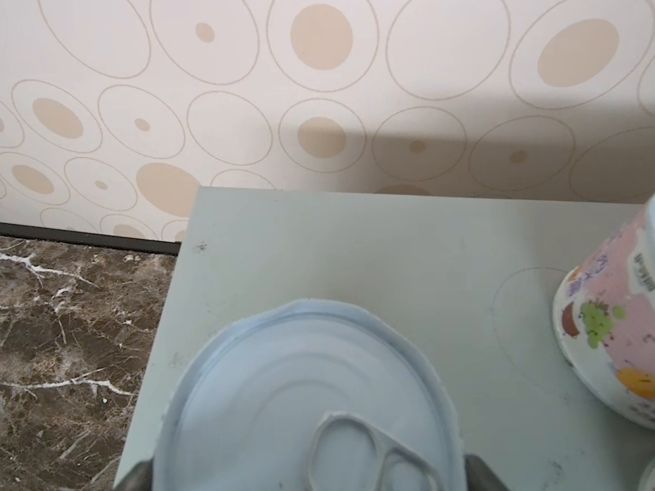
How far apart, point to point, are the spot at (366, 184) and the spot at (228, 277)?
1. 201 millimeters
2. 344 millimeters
2
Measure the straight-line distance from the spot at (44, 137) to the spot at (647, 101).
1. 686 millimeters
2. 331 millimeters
1
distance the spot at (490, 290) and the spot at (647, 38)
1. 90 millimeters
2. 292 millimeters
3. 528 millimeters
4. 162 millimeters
2
